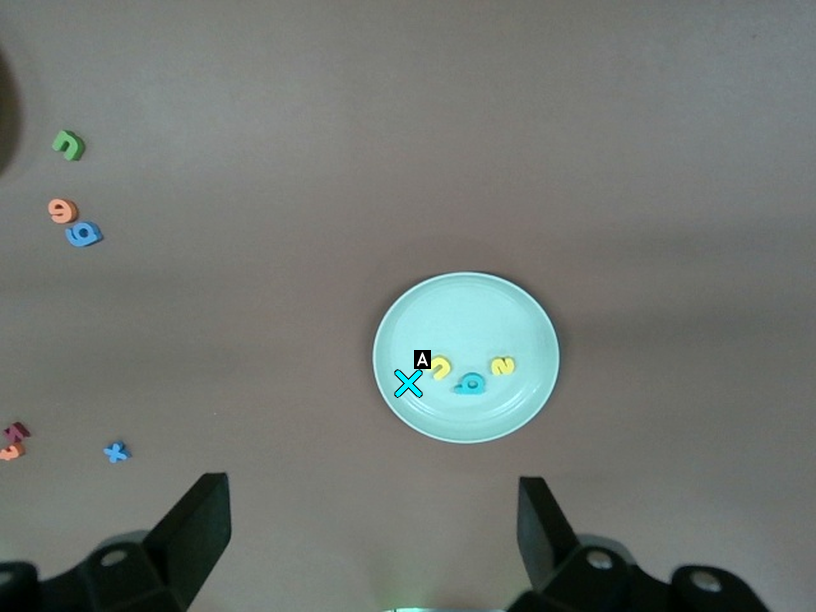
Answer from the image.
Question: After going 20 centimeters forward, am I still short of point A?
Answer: yes

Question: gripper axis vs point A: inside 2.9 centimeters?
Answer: no

